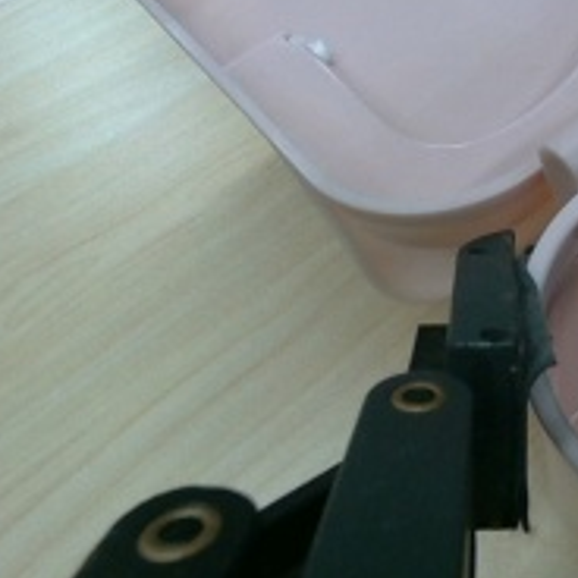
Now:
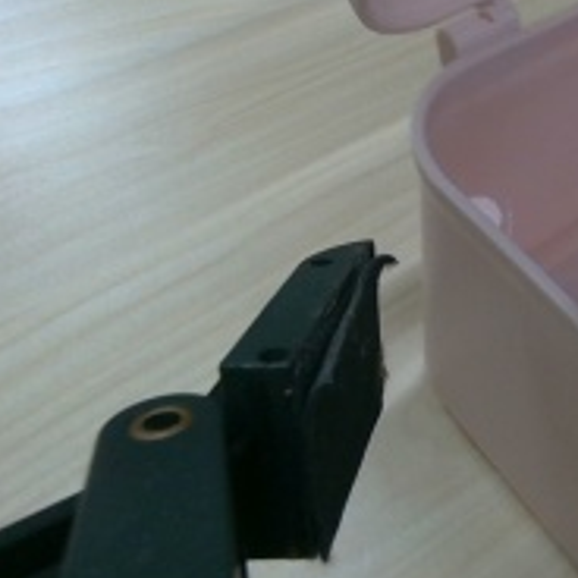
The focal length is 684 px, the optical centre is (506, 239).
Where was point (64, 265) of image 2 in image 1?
[130, 359]
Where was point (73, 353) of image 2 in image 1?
[152, 467]
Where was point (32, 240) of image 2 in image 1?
[94, 332]
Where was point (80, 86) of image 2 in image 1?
[121, 137]
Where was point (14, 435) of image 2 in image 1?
hidden
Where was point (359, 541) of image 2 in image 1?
out of view
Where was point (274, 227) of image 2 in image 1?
[350, 287]
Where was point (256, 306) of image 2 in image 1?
[340, 390]
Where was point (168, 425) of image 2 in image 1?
on the gripper
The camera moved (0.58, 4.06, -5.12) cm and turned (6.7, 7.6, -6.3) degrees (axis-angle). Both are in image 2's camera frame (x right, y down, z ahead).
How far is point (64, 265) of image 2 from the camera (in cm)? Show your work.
In image 1: (130, 359)
Lens distortion: small
Corrected for the turn = (130, 359) rotated by (-6.7, -7.6, 6.3) degrees = (-28, 406)
Parallax in y = 406 - 265 = 141 px
Pixels from centre = 406 - 239 = 167 px
Depth = (focal length · move down - pixels from centre · move ahead) / parallax = (684 · 4.06 - 167 · (-5.12)) / 141 = (2777.04 - (-855.04)) / 141 = 3632.08 / 141 = 25.8 cm
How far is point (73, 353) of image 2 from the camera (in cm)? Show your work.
In image 1: (152, 467)
Lens distortion: small
Corrected for the turn = (152, 467) rotated by (-6.7, -7.6, 6.3) degrees = (-25, 533)
Parallax in y = 533 - 353 = 180 px
Pixels from centre = 533 - 239 = 294 px
Depth = (focal length · move down - pixels from centre · move ahead) / parallax = (684 · 4.06 - 294 · (-5.12)) / 180 = (2777.04 - (-1505.28)) / 180 = 4282.32 / 180 = 23.8 cm
